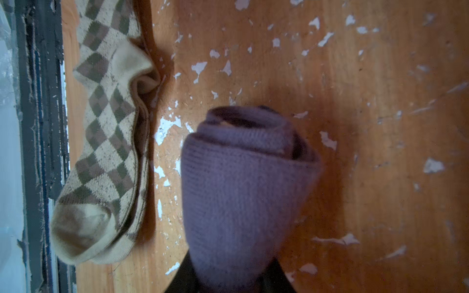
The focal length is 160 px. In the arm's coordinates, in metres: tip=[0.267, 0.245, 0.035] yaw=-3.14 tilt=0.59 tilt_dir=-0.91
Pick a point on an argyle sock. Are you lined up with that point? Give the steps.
Argyle sock: at (100, 206)
Going straight down, the gripper lands at: (239, 218)
Error right in the picture ≈ -0.134 m
Error up in the picture ≈ -0.007 m, ignoring height (the point only appears above the landing spot because of the viewpoint)
Picture right, in the arm's axes = (cos(yaw), sin(yaw)) = (cos(-3.14), sin(-3.14)) = (-1.000, -0.002)
Picture up, in the arm's axes = (-sin(yaw), cos(yaw)) = (0.002, -1.000)
Move = error right × picture right + error up × picture up = -0.134 × (-1.000, -0.002) + (-0.007) × (0.002, -1.000) = (0.134, 0.007) m
New position = tip + move = (0.267, 0.245) + (0.134, 0.007) = (0.401, 0.252) m
Length of the move = √(0.134² + 0.007²) = 0.134 m
Lined up (within 0.02 m)? 0.134 ≥ 0.02, so no
